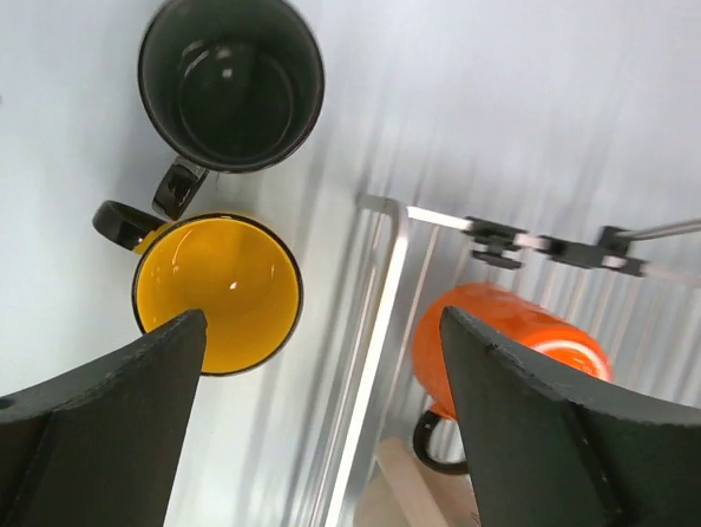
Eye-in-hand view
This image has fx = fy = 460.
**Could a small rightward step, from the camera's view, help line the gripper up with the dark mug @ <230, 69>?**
no

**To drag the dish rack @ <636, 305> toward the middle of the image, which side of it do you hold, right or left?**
left

